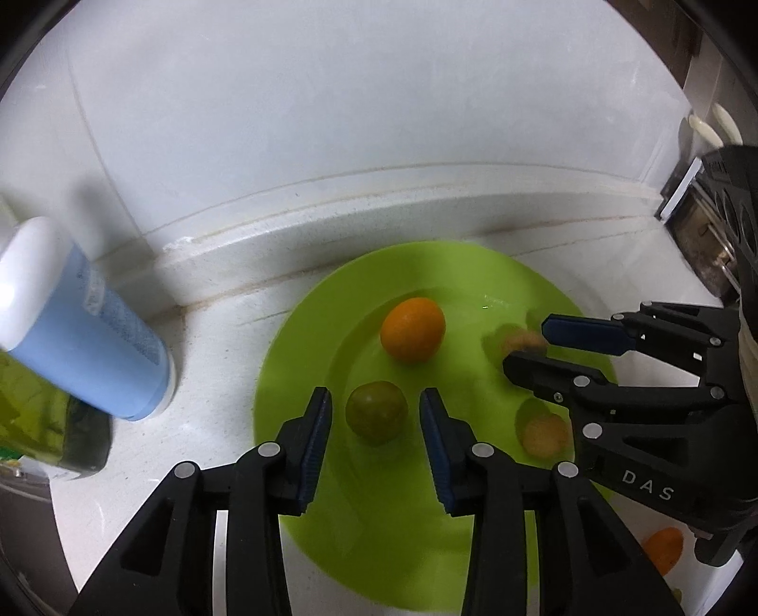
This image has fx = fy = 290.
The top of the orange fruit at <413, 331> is 1.3 inches above the work surface.
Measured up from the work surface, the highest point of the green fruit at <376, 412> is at 1.2 inches.
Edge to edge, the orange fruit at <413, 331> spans 1.4 inches.
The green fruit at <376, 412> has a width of 1.1 inches.
